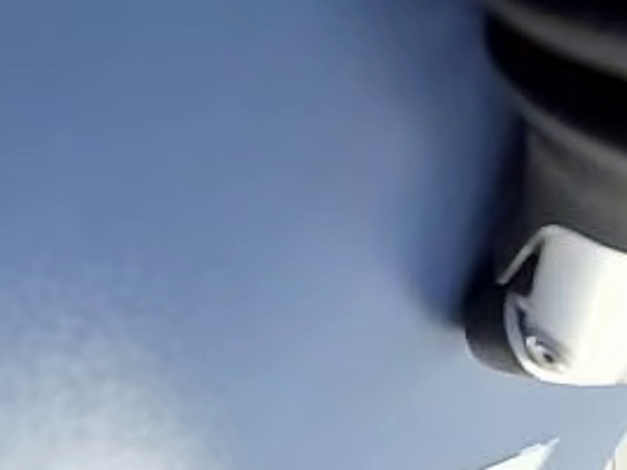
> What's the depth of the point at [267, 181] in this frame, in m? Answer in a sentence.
Relative to the camera, the point at [267, 181] sits at a depth of 0.053 meters.
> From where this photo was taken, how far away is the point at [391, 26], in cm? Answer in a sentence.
The point at [391, 26] lies at roughly 6.1 centimeters from the camera.
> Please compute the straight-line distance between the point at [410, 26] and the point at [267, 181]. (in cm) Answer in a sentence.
The vector from the point at [410, 26] to the point at [267, 181] has a length of 2.1 centimeters.
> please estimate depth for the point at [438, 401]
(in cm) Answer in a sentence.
Measured from the camera, the point at [438, 401] is 7.8 centimeters away.
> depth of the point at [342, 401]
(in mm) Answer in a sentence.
The point at [342, 401] has a depth from the camera of 69 millimeters.
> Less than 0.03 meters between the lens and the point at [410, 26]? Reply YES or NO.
NO
